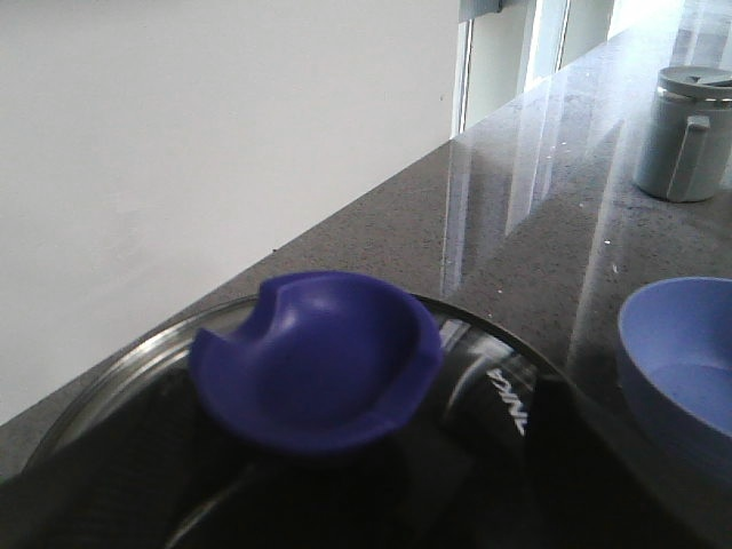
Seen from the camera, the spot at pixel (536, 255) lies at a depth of 527mm.
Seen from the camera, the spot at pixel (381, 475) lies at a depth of 160mm.
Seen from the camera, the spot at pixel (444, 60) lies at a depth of 668mm.
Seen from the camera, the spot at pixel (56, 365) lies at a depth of 380mm.
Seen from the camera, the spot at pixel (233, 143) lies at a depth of 441mm.
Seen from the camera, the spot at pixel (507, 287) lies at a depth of 486mm.
